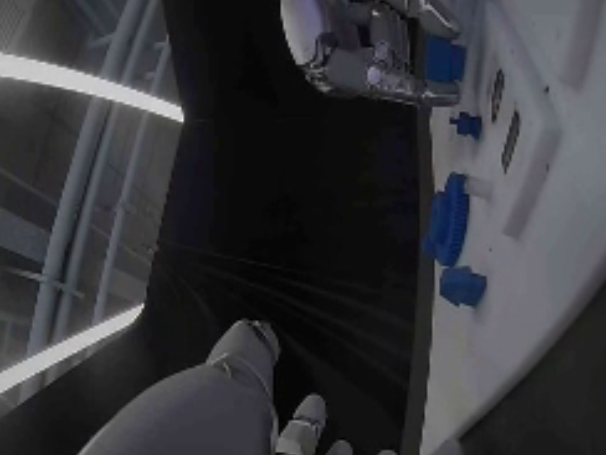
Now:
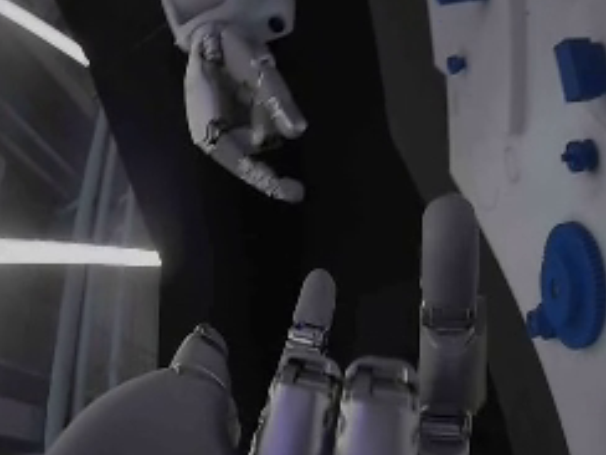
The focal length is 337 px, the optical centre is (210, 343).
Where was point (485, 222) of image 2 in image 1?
[435, 166]
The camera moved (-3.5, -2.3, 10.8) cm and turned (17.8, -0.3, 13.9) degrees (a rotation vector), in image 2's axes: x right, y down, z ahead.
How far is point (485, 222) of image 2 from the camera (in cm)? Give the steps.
Same point in image 1: (435, 166)
Lens distortion: too large to triangulate
Depth by eye ≈ 24.7 cm
